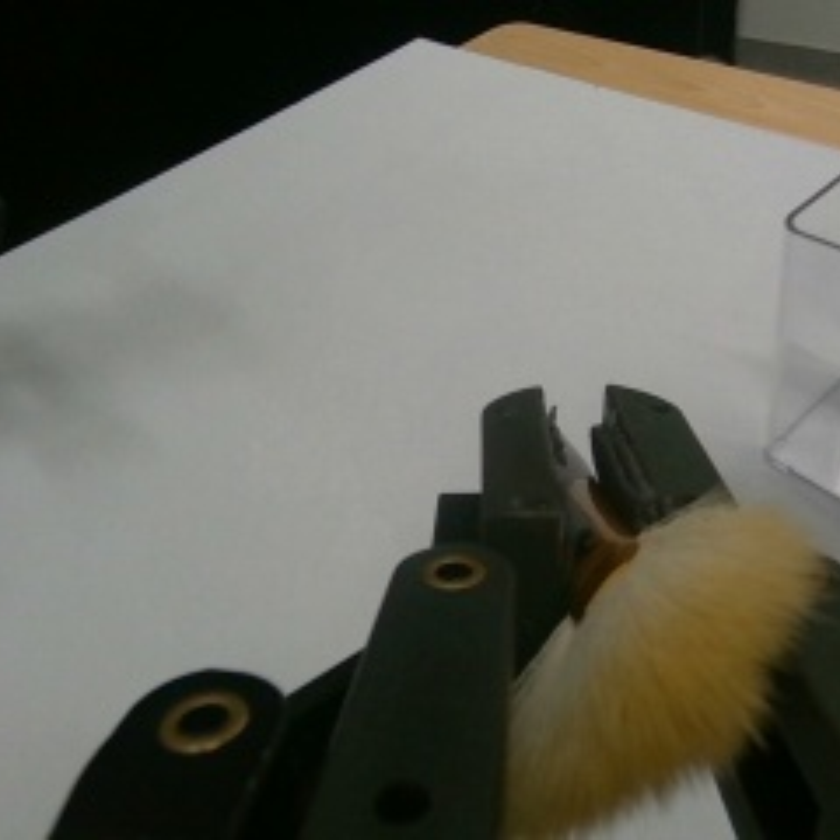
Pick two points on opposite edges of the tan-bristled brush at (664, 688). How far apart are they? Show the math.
Physical span ≈ 2.2 cm
Edge pixels: (561, 628), (755, 740)
Apparent span = √((755 − 561)² + (740 − 628)²) = 224 px
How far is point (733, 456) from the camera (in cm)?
28.6
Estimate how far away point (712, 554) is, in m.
0.076
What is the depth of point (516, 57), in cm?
62.4
